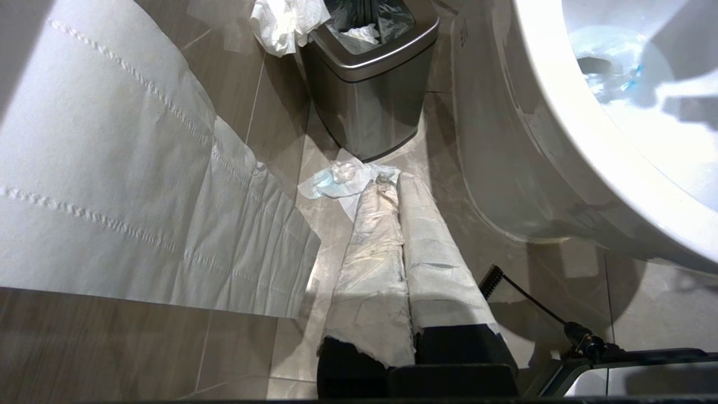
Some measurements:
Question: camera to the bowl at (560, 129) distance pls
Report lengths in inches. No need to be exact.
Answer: 13 inches

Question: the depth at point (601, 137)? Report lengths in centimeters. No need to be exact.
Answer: 31 centimeters

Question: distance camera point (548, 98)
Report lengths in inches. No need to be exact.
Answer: 13 inches

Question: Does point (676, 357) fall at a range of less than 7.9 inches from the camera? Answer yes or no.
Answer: No

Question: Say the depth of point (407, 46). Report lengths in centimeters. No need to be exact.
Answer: 52 centimeters

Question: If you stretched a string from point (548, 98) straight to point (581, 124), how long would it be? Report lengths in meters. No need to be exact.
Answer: 0.04 meters

